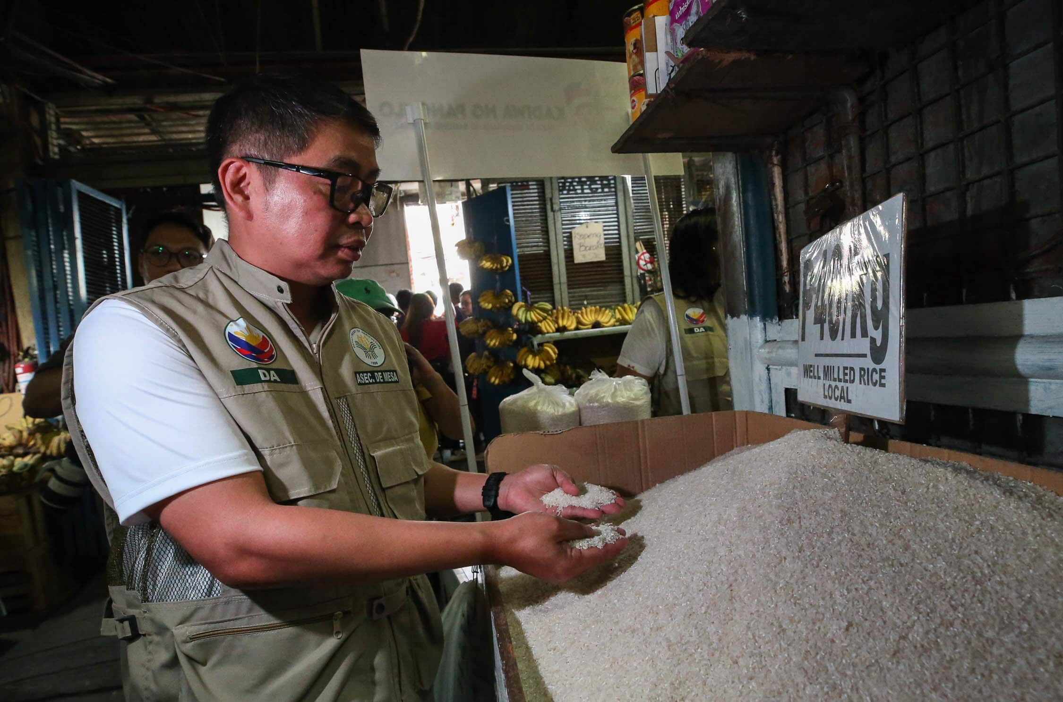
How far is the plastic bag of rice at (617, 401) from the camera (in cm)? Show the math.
Edges: (573, 397), (651, 397)
Actual span ≈ 24.1 cm
Span in the image = 651 - 573 = 78 px
Focal length ≈ 580 px
Depth = focal length * actual span / span in the image = 580 * 24.1 / 78 = 179.2 cm
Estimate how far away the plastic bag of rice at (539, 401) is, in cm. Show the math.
Edges: (498, 408), (578, 408)
Actual span ≈ 24.6 cm
Span in the image = 578 - 498 = 80 px
Depth = focal length * actual span / span in the image = 580 * 24.6 / 80 = 178.3 cm
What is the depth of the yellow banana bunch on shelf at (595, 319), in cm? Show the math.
Edges: (576, 318), (615, 313)
Actual span ≈ 29.3 cm
Span in the image = sqrt((615 - 576)^2 + (318 - 313)^2) = 39 px
Depth = focal length * actual span / span in the image = 580 * 29.3 / 39 = 435.7 cm
